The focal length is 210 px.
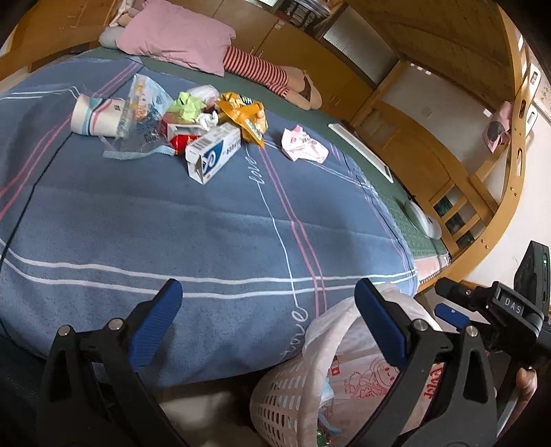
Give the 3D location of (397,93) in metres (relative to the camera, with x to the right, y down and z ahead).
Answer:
(1.144, -1.124, 1.340)

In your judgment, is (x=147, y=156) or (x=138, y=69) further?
(x=138, y=69)

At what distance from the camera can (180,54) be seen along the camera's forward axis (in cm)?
56.3

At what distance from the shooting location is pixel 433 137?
41.69 inches

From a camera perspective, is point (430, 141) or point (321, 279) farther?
point (430, 141)

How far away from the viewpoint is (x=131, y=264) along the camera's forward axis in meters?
0.142

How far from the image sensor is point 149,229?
17.1cm

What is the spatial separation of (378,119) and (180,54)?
1609 mm

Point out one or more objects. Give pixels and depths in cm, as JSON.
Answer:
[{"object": "blue blanket", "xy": [172, 223], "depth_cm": 18.9}, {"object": "crumpled wrapper", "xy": [303, 145], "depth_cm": 44.5}]

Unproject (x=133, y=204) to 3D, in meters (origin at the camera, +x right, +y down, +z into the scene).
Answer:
(-0.129, -0.017, 0.176)

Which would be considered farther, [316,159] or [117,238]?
[316,159]

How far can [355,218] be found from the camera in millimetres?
422

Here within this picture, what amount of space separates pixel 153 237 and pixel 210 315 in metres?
0.084

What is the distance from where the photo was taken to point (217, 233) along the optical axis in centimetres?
21.1

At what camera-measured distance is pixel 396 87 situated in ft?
4.406

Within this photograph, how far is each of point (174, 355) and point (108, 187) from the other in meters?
0.169

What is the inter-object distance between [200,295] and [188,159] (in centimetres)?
15.1

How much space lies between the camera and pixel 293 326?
0.651ft
